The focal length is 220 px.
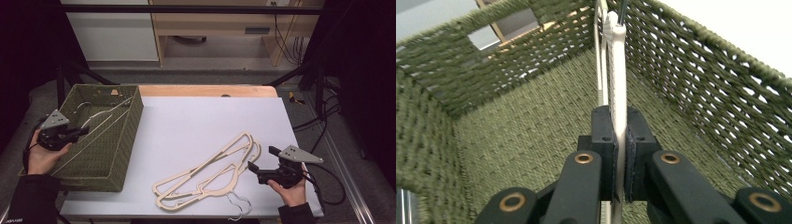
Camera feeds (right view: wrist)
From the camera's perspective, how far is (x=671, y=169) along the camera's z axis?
67mm

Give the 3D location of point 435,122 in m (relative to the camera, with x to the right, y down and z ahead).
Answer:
(-0.185, 0.012, 0.252)

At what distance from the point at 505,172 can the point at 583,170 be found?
216mm

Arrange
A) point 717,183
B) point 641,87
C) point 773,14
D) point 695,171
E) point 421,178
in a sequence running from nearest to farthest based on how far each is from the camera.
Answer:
point 695,171 → point 421,178 → point 717,183 → point 641,87 → point 773,14

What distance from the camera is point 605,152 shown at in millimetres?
81

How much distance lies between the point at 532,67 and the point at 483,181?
0.17 m

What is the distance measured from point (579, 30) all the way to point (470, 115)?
199mm

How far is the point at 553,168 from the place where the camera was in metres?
0.24

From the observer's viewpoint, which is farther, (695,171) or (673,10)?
(673,10)

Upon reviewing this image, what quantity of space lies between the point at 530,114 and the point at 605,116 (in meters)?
0.21

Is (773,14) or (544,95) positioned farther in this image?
(773,14)

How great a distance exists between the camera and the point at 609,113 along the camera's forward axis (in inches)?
4.26

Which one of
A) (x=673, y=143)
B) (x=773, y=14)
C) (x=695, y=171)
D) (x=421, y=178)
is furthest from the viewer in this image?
(x=773, y=14)

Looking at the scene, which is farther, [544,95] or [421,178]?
[544,95]

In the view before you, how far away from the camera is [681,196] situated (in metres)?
0.06

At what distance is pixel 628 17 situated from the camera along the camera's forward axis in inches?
9.75

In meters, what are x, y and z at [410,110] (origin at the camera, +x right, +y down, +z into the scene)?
(-0.183, -0.001, 0.215)

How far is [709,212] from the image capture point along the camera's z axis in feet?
0.17

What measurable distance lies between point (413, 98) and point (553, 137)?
156 millimetres

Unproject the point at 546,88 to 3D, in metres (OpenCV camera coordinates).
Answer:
(-0.068, -0.033, 0.311)

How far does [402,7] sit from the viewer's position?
1020 mm

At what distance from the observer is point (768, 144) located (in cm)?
16.8

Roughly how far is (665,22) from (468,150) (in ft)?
0.89
